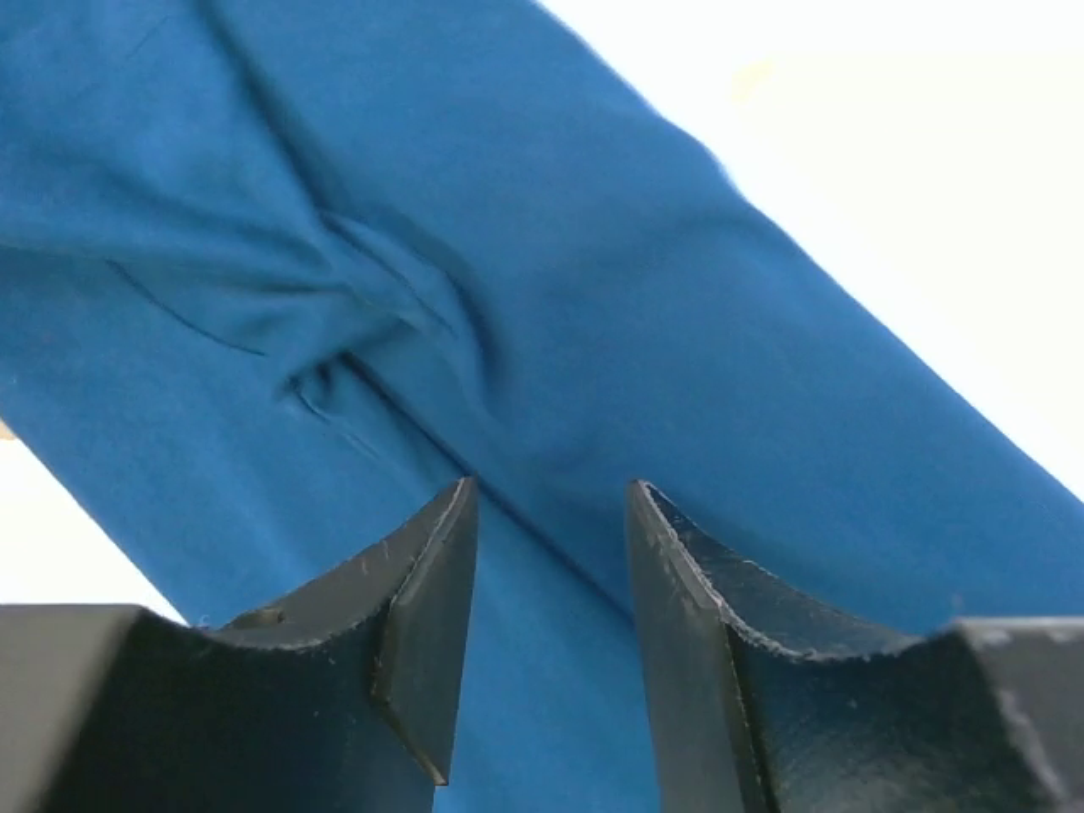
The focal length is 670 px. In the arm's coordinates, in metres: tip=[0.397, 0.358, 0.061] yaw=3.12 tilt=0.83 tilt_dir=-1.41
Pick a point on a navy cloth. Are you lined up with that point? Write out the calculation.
Navy cloth: at (341, 254)
Where the gripper would land, going straight down: (571, 477)
Offset right in the picture: about -0.058 m
Offset up in the picture: about 0.058 m
Picture right, in the arm's axes = (cos(yaw), sin(yaw)) = (cos(3.12), sin(3.12)) = (-1.000, 0.022)
Picture up, in the arm's axes = (-sin(yaw), cos(yaw)) = (-0.022, -1.000)
Move = offset right * picture right + offset up * picture up = -0.058 * (-1.000, 0.022) + 0.058 * (-0.022, -1.000) = (0.057, -0.059) m
Goal = tip + move = (0.397, 0.358) + (0.057, -0.059) = (0.454, 0.299) m
Distance to move = sqrt(0.057^2 + (-0.059)^2) = 0.082 m
Lined up (within 0.02 m)? 0.082 >= 0.02, so no
